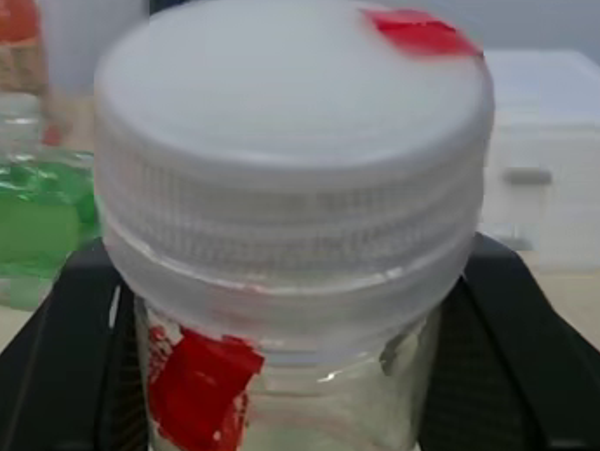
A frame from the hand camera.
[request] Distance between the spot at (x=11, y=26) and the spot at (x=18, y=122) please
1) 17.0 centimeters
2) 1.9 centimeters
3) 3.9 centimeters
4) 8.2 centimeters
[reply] 1
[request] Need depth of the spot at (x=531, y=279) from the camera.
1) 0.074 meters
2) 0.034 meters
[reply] 1
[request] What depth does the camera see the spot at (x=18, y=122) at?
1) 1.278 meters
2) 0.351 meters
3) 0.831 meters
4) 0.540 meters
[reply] 2
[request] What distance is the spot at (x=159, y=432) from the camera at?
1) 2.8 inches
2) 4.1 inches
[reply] 1
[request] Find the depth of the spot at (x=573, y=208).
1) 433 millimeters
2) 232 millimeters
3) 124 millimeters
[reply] 1
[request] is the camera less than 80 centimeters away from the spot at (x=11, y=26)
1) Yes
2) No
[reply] 1
